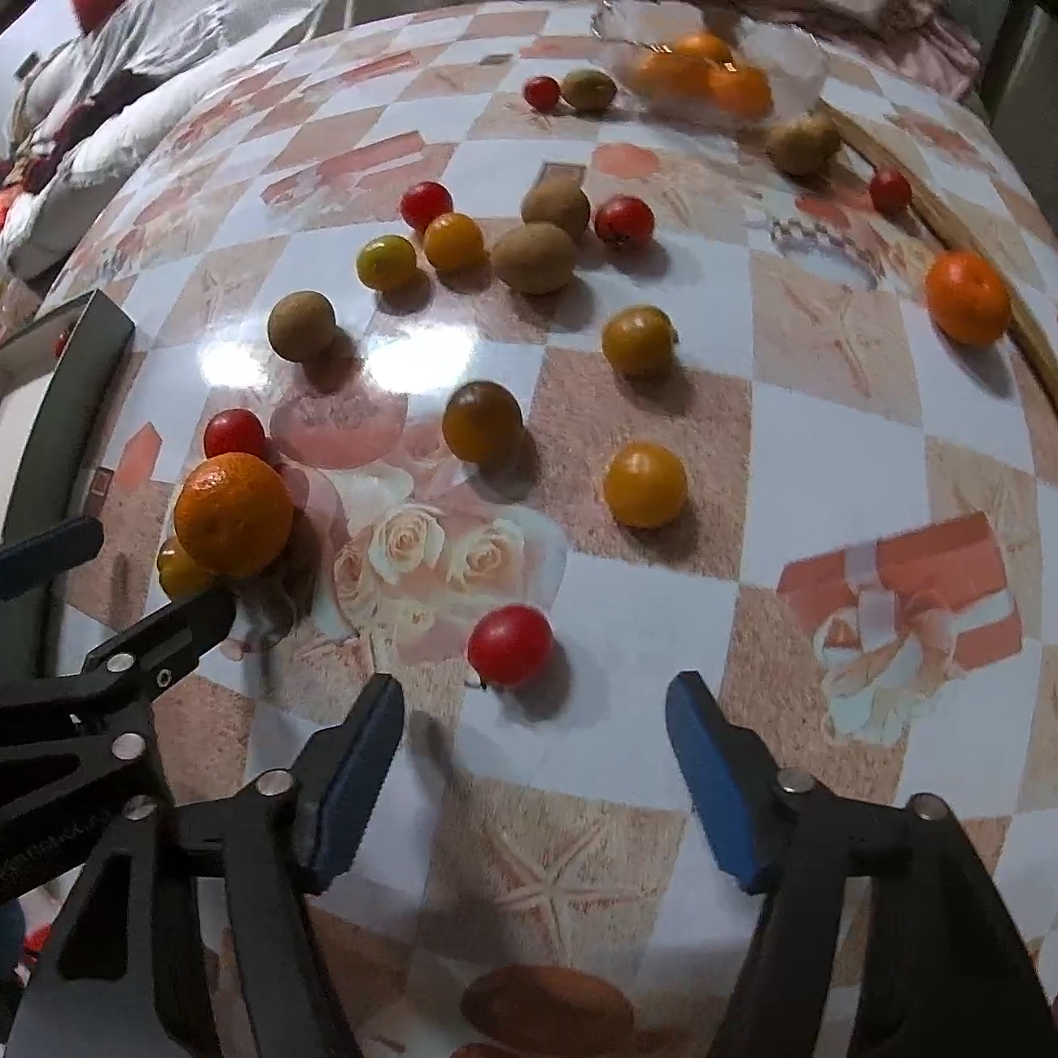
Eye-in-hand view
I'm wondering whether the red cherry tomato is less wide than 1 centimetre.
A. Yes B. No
B.
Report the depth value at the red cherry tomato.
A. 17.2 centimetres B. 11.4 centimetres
B.
